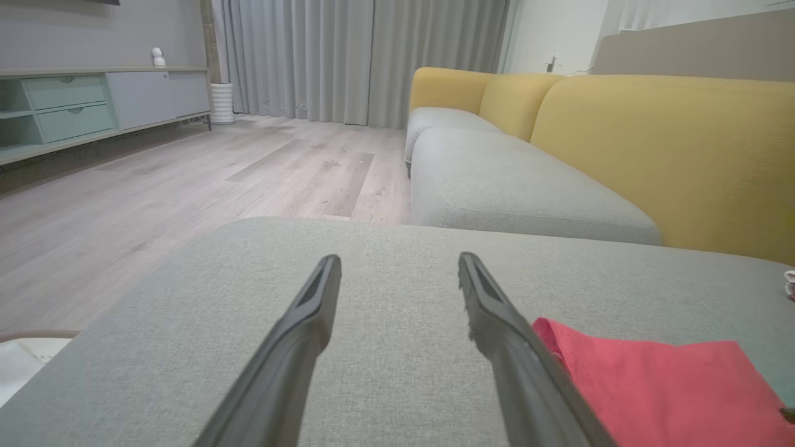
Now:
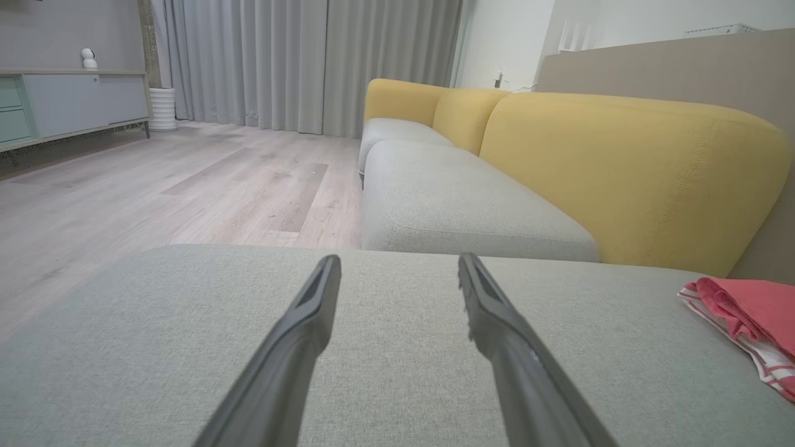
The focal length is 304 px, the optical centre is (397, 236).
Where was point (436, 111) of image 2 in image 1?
[483, 98]
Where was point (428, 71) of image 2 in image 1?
[475, 58]
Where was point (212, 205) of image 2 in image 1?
[271, 191]
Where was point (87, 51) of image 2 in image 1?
[156, 50]
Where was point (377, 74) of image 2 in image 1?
[423, 64]
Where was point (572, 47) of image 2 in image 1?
[634, 26]
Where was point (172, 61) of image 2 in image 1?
[230, 58]
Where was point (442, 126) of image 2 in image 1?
[490, 113]
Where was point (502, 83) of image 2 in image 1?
[555, 67]
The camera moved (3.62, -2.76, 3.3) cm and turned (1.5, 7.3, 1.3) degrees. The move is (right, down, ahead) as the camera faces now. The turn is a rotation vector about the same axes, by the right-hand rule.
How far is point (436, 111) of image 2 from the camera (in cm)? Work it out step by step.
In image 1: (483, 98)
Lens distortion: small
Corrected for the turn = (483, 98) rotated by (-1.5, -7.3, -1.3) degrees = (439, 110)
Shift in x = 439 - 436 = 3 px, too small to triangulate
Estimated depth ≈ 270.3 cm
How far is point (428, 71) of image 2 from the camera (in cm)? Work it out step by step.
In image 1: (475, 58)
Lens distortion: small
Corrected for the turn = (475, 58) rotated by (-1.5, -7.3, -1.3) degrees = (430, 71)
Shift in x = 430 - 428 = 2 px, too small to triangulate
Estimated depth ≈ 351.3 cm
